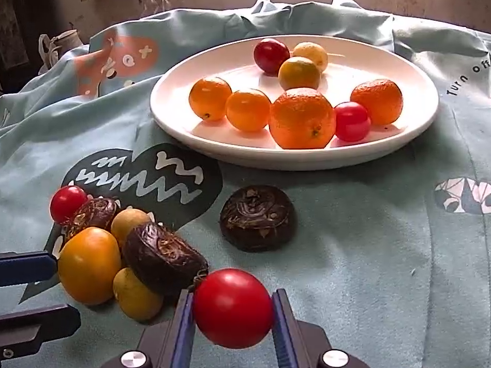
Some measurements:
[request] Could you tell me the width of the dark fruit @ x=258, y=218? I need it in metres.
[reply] Around 0.042 m
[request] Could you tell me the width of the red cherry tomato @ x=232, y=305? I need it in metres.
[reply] Around 0.031 m
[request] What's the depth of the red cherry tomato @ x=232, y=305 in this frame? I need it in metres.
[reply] Around 0.108 m
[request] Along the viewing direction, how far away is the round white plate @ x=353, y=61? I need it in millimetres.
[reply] Around 304 mm
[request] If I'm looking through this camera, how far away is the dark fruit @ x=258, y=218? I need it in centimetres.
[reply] Around 16.9 cm
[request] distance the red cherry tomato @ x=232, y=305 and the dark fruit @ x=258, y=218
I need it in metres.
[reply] Around 0.069 m
